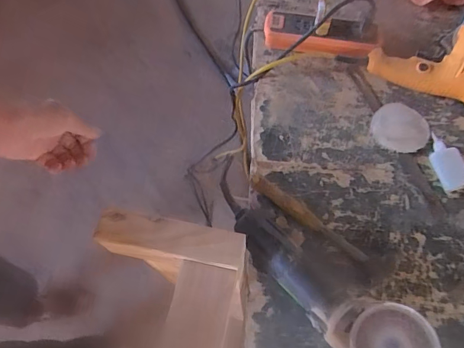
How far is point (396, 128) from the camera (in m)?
0.618
